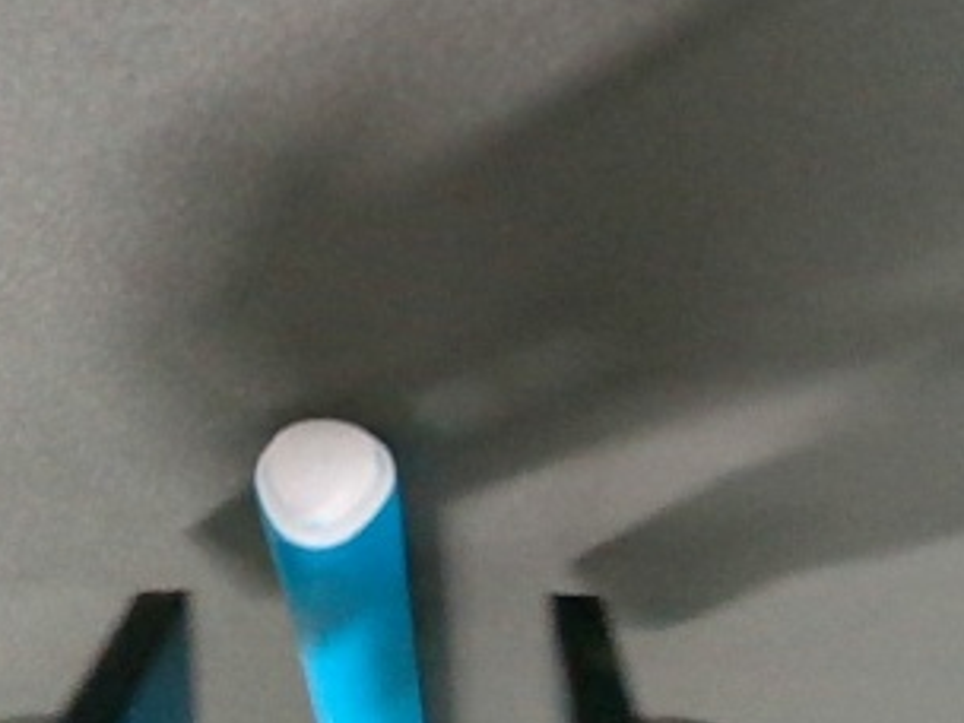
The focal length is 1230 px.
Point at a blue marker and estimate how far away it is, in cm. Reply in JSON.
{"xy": [331, 502], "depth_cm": 12.6}
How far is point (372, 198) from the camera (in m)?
0.111
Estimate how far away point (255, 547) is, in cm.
15.3
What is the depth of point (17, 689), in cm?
18.6
